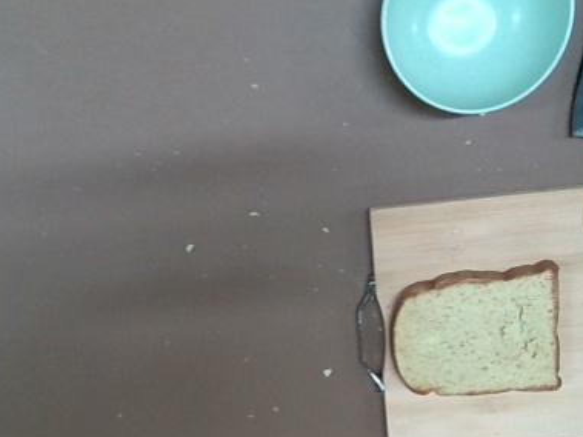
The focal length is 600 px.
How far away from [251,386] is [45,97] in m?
0.319

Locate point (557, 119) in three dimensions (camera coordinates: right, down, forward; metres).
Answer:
(0.218, -0.081, 0.493)

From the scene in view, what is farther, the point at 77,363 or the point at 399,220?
the point at 77,363

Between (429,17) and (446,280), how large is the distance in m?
0.213

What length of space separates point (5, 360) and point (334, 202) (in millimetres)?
357

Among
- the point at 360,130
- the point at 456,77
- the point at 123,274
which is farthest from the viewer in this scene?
the point at 123,274

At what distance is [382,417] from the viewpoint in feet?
1.832

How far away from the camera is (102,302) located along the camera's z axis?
0.551 meters

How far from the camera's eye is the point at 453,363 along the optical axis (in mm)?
527

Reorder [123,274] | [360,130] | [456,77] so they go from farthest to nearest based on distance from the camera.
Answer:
[123,274], [360,130], [456,77]

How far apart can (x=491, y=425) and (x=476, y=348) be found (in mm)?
83

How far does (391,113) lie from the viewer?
50.0cm

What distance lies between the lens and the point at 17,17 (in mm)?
500

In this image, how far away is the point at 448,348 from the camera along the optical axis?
52.0 cm

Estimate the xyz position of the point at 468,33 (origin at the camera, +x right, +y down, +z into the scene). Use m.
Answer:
(0.137, -0.143, 0.472)

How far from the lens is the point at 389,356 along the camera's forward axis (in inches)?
21.16

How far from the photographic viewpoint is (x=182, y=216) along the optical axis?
52.8 centimetres

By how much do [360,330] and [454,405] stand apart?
0.113 metres

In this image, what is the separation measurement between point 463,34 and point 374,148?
4.37 inches

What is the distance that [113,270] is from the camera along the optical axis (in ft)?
1.783

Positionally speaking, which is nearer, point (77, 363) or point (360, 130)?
point (360, 130)

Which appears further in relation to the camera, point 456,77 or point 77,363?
point 77,363

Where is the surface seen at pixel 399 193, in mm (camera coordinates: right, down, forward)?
(92, -21, 513)
